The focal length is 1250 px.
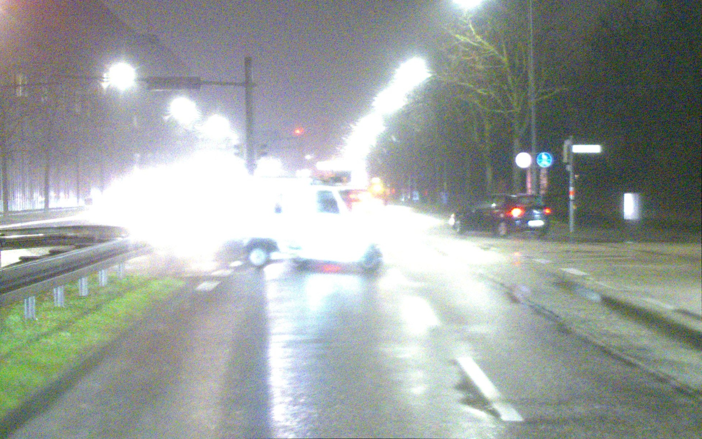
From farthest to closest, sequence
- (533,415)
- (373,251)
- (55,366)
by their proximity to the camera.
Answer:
(373,251) → (55,366) → (533,415)

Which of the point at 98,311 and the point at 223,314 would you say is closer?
the point at 98,311

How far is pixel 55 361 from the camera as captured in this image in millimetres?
9833

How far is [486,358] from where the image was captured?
11672mm

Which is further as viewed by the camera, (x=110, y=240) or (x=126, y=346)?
(x=110, y=240)

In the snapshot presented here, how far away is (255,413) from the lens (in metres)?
8.76

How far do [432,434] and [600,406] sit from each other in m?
1.80

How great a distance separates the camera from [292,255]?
2405 centimetres

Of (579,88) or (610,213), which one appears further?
(610,213)

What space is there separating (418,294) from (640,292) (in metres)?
3.29

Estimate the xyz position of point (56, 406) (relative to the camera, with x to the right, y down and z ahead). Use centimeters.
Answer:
(-207, 134, 888)

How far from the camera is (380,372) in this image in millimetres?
10900

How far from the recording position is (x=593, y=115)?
45.8 metres

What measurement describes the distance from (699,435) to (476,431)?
142 cm

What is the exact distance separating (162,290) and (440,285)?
4.85 meters

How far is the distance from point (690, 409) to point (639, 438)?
3.87ft

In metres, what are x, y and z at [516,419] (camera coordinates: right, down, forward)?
(1.16, 1.40, 8.66)

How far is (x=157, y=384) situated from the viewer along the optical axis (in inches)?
402

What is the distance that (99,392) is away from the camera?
9.70 m

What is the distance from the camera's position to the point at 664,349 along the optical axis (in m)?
12.5

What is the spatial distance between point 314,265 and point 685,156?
42.3 metres

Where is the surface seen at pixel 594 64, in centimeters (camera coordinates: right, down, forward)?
(1047, -639, 5338)

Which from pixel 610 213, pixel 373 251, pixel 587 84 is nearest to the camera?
pixel 373 251
